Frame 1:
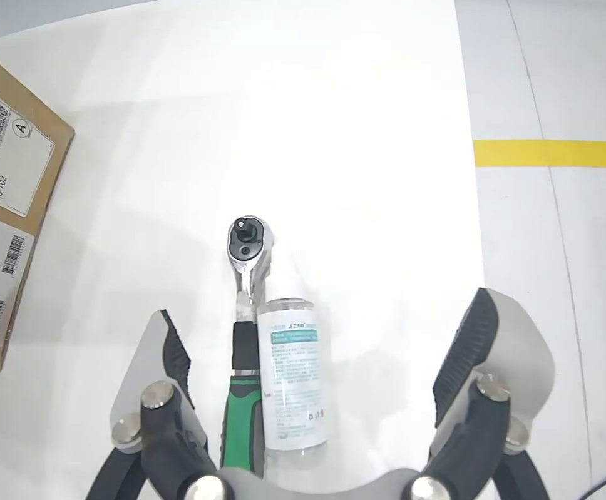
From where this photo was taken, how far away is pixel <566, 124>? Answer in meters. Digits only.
0.946
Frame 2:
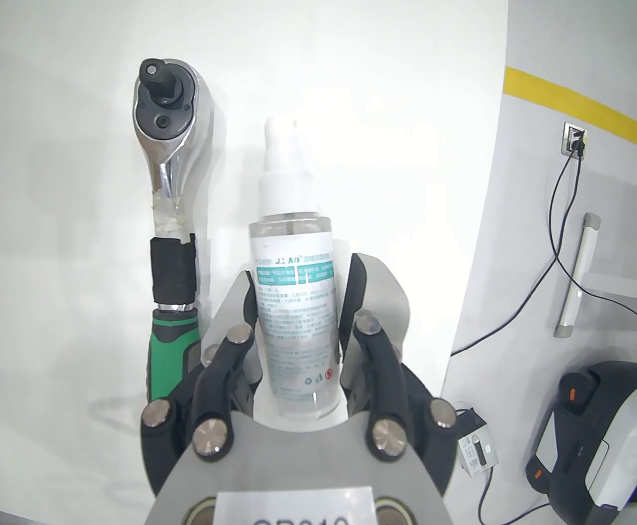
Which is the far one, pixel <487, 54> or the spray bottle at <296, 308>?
pixel <487, 54>
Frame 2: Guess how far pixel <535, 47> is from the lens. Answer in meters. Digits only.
0.806
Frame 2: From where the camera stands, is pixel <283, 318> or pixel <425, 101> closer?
pixel <283, 318>
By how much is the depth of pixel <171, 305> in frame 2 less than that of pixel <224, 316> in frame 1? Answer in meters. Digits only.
0.115
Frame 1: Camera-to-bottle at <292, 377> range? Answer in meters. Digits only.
0.182
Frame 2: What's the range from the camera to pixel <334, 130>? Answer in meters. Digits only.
0.134
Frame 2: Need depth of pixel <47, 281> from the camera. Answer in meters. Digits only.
0.130
